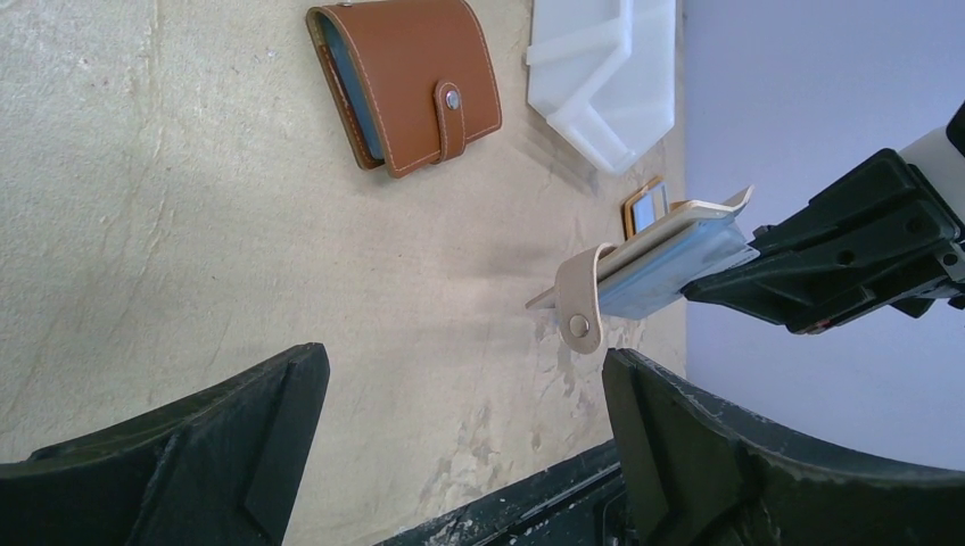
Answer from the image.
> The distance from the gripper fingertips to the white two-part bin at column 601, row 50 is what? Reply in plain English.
Looks like 0.258m.
